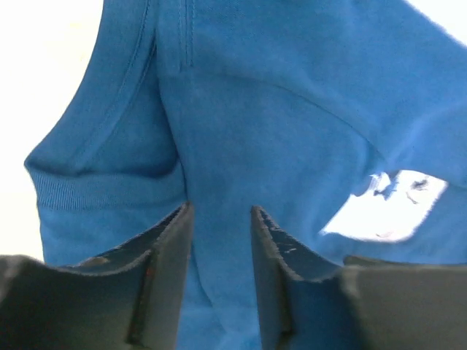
**Question:** How close are the fingertips to the blue t-shirt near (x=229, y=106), distance-wise? Answer in cm. Leave out the unit.
**Answer:** 6.5

